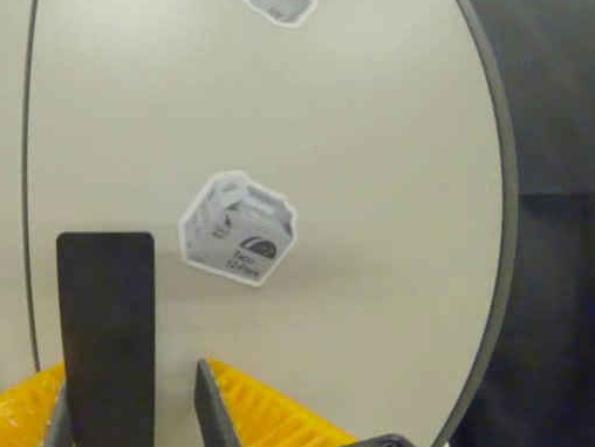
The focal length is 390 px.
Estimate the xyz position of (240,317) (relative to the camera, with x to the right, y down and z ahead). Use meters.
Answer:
(-0.022, 0.044, 0.151)

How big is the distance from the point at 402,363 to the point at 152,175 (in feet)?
0.56

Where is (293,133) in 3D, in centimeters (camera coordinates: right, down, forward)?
(0.0, -4.2, 15.4)

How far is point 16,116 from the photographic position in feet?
0.35

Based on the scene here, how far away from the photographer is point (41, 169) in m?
0.11

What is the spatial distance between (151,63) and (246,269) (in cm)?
10.1

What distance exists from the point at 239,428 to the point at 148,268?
64mm

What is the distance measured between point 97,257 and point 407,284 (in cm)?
14.8

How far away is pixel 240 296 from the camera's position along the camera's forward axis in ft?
0.49

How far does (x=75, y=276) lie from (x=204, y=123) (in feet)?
0.27

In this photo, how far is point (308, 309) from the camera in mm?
164

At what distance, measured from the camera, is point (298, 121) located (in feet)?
0.51

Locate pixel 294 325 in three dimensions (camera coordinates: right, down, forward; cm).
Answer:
(0.1, 5.0, 16.2)

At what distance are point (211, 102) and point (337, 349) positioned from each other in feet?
0.45

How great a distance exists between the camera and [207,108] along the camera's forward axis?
13.9 centimetres

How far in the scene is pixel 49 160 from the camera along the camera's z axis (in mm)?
114

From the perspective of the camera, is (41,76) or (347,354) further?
(347,354)

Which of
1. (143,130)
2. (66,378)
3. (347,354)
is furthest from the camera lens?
(347,354)

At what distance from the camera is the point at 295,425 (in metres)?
0.10

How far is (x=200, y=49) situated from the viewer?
136 millimetres

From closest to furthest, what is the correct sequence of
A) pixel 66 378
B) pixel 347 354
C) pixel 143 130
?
pixel 66 378 → pixel 143 130 → pixel 347 354

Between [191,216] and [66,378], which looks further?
[191,216]

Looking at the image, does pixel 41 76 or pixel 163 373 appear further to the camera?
pixel 163 373
